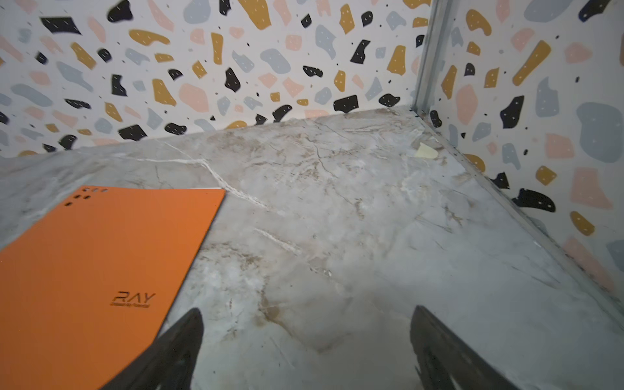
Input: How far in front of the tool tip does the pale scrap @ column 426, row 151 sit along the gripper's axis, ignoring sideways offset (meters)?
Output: ~0.271 meters
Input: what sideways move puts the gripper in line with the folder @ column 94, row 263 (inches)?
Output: left 9.4 inches
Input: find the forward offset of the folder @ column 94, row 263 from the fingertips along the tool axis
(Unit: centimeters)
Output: ~12.7 centimeters
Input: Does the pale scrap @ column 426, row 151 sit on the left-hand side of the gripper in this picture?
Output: no
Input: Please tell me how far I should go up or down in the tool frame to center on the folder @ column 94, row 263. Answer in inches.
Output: down 3.6 inches
